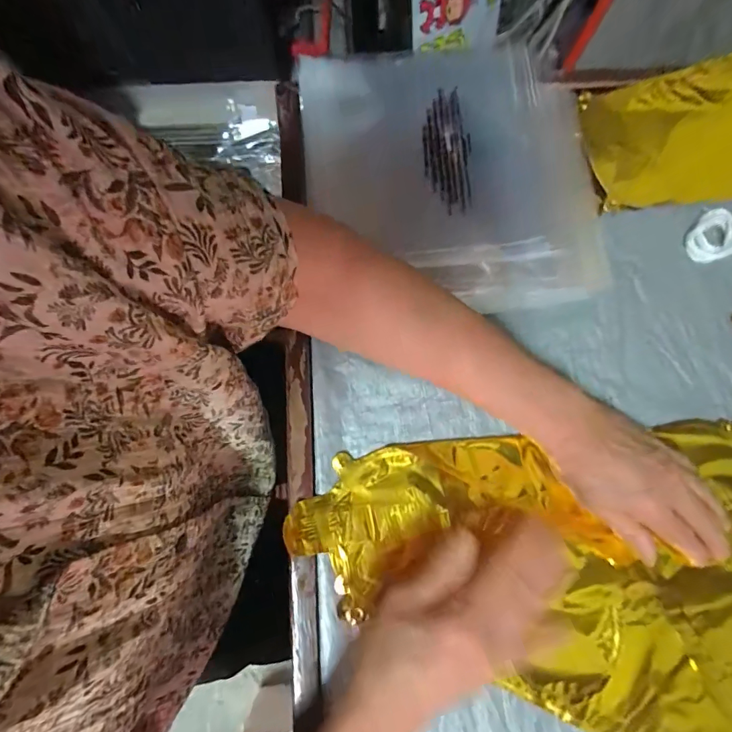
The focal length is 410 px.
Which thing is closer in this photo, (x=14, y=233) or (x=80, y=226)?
(x=14, y=233)

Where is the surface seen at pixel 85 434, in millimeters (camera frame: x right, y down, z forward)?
(-138, 33, 200)

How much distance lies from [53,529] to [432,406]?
0.874 feet

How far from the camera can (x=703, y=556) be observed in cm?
32.9

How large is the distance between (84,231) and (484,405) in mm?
263

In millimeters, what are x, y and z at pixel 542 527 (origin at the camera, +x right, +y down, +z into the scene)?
(138, 127, 319)

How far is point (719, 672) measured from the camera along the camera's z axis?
321 mm

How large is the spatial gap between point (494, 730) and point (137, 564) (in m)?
0.299

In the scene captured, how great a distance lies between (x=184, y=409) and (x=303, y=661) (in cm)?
21.3

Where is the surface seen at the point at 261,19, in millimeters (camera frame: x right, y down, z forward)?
(-291, -967, 1137)

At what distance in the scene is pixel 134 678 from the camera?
0.801 ft

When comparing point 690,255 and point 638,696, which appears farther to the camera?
point 690,255

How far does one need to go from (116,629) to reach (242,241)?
22.1 cm

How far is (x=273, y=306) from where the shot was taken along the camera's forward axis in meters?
0.242

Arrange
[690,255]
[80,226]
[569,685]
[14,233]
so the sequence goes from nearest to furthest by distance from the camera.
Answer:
[14,233]
[80,226]
[569,685]
[690,255]

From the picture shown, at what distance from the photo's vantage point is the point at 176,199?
0.184 metres

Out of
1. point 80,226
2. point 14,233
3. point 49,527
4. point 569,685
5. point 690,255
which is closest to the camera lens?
point 14,233

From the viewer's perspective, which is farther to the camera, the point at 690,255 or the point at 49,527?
the point at 690,255

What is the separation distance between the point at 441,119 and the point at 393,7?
104.3cm

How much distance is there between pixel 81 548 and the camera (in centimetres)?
20.2

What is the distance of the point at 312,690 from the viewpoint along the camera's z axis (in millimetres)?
311

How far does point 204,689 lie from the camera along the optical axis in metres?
0.951

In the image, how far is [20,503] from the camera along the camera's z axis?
0.165m
